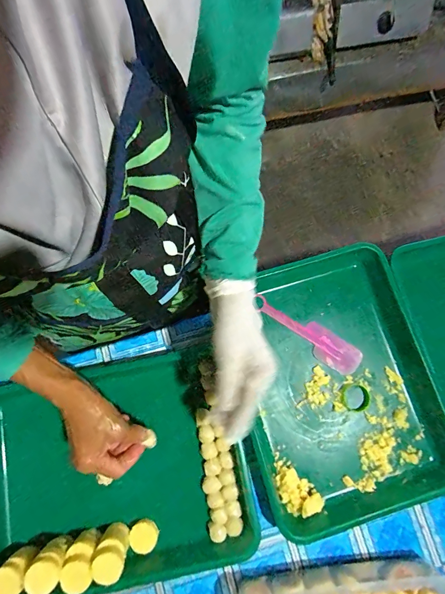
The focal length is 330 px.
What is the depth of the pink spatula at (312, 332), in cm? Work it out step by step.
Edges: (257, 299), (360, 364)
Real size ~ 18.8 cm
Size in the image = sqrt((360 - 257)**2 + (364 - 299)**2) = 122 px
Depth = focal length * real size / size in the image = 330 * 18.8 / 122 = 50.9 cm
